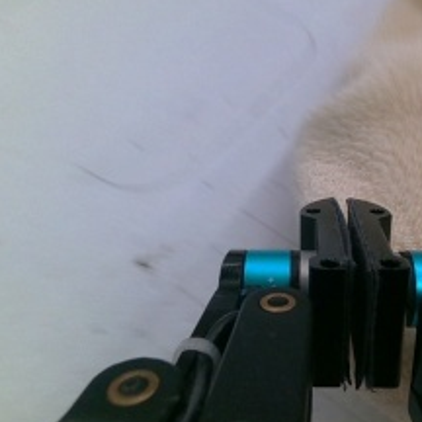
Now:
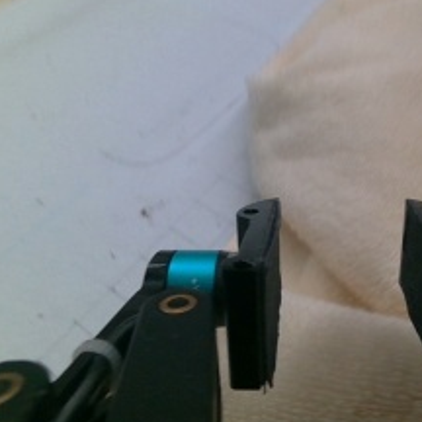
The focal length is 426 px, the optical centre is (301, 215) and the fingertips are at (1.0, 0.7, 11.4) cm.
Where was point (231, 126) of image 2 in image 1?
[255, 141]
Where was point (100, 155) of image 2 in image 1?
[78, 171]
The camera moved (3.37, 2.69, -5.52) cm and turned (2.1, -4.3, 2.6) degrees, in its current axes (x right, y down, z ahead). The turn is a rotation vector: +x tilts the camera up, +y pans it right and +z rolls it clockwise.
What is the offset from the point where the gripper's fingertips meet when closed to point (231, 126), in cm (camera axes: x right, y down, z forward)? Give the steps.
Match in image 1: (255, 141)
Lens distortion: small
With the camera's turn undone = (255, 141) rotated by (-2.1, 4.3, -2.6) degrees = (284, 159)
Disparity in x = 284 − 231 = 53 px
Pixels from centre = 284 − 301 = -17 px
Depth = (focal length × move right − pixels from centre × move ahead) / disparity = (426 × 3.37 − (-17) × (-5.52)) / 53 = (1435.62 − 93.84) / 53 = 1341.78 / 53 = 25.3 cm
Right of the camera = (x − centre x) × depth / focal length = (231 − 301) × 25.3 / 426 = -4.2 cm
Down from the camera = (y − centre y) × depth / focal length = (126 − 215) × 25.3 / 426 = -5.3 cm
From the fingertips = (right, down, depth) − fingertips = (-4.2, -5.3, 25.3) − (1.0, 0.7, 11.4) = (-5.2, -6.0, 13.9) cm
If I closed now, would that point be between the fingertips? no
